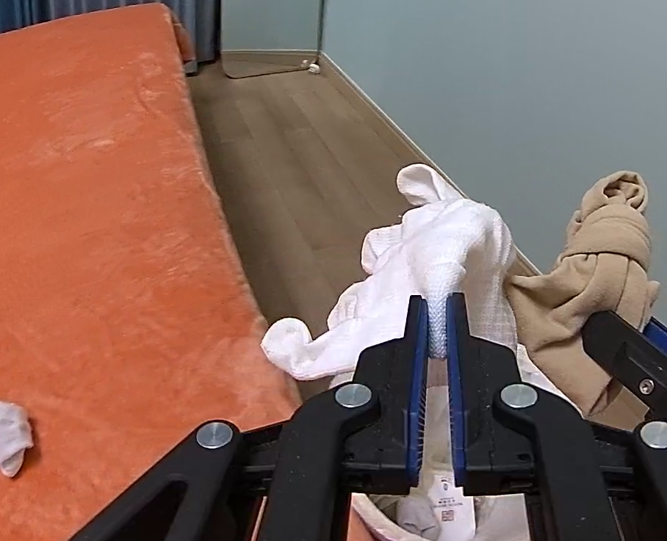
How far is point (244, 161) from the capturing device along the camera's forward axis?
1.509 meters

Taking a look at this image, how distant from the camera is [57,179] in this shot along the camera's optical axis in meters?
0.629

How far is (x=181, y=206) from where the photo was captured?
62.0cm

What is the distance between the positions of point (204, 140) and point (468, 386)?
1631 millimetres

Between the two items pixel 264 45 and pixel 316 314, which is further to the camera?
pixel 264 45

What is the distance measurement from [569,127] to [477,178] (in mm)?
389

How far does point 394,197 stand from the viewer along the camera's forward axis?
1.442m

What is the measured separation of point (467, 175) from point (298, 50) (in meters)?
1.227

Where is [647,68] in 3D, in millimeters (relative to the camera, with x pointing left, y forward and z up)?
(-620, 679, 393)

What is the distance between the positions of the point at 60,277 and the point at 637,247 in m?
0.600

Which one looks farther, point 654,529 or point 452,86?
point 452,86

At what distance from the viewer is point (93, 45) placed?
98.1 cm

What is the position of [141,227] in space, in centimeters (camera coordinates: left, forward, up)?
(26.7, 58.3, 4.8)

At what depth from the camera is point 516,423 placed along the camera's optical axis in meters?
0.077

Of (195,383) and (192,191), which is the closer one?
(195,383)

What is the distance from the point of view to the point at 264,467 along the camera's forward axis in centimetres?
7.8

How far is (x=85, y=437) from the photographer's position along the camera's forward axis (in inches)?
15.33
